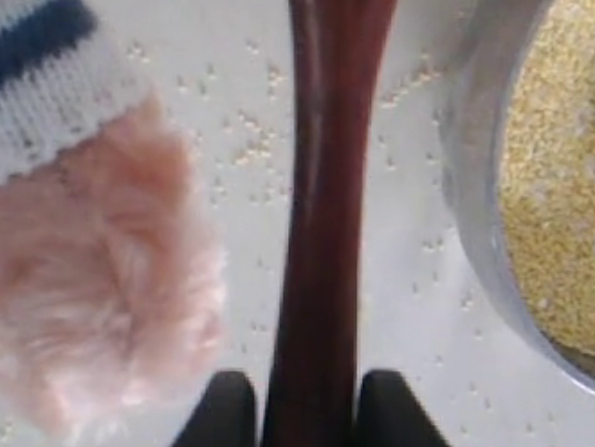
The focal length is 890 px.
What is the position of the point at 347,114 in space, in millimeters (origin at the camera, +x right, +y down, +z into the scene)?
(6, -12, 100)

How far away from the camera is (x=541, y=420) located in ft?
0.990

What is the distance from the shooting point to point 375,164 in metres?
0.255

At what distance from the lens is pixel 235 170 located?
24.2cm

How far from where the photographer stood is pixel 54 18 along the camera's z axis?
142mm

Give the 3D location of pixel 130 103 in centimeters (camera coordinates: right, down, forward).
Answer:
(-2.8, -2.0, 14.9)

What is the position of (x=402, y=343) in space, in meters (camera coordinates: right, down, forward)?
(0.033, 0.037, 0.275)

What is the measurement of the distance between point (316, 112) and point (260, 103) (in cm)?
14.0

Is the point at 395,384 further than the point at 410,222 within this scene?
No

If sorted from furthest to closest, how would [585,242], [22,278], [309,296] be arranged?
[585,242]
[22,278]
[309,296]

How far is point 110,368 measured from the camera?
13.8cm

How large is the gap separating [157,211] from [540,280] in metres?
0.120

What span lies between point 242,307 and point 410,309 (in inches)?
2.11

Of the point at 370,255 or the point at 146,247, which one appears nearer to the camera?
the point at 146,247

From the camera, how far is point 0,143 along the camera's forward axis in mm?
137

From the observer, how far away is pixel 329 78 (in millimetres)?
100

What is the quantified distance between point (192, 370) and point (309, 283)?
0.051 metres

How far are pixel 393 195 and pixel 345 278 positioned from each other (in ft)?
0.524

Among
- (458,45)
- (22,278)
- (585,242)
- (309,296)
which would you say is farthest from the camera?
(458,45)

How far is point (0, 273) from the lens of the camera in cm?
13.6

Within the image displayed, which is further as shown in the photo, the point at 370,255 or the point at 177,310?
the point at 370,255

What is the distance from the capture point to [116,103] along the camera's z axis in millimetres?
146

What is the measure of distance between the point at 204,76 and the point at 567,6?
0.092 metres
